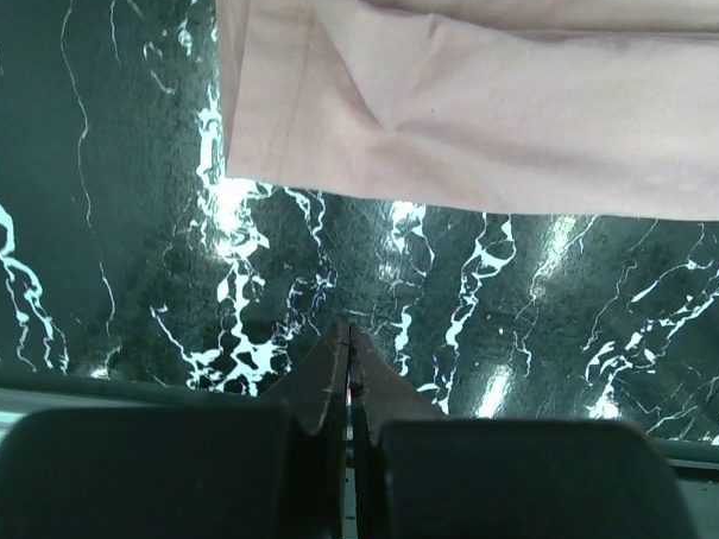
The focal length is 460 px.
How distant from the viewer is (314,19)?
190mm

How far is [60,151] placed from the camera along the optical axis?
0.23 meters

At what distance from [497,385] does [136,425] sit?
320 millimetres

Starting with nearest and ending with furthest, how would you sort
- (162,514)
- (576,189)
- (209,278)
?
1. (162,514)
2. (576,189)
3. (209,278)

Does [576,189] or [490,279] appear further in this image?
[490,279]

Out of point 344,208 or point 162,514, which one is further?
point 344,208

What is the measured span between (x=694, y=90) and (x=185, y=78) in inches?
9.47

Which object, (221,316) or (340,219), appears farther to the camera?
(221,316)

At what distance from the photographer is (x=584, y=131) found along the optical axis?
0.742 feet

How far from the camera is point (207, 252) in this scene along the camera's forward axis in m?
0.26

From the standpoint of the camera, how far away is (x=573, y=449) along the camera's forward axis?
3.2 centimetres

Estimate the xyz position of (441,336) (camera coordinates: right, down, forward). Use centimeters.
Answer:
(5.3, 4.4, 30.1)

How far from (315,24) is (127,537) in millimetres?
201

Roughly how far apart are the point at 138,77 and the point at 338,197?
11.1 cm

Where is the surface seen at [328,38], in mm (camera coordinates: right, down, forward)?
(-13, -97, 194)

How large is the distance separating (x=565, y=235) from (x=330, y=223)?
135mm

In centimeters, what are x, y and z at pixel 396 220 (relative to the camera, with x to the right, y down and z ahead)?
(2.0, -2.7, 25.9)

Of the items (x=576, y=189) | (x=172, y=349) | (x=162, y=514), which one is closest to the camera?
(x=162, y=514)

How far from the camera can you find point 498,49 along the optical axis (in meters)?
0.19

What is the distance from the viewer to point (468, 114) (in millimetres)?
214

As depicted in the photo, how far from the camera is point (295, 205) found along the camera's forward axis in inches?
9.91

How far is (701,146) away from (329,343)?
0.748 ft

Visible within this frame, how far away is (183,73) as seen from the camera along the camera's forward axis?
0.710ft
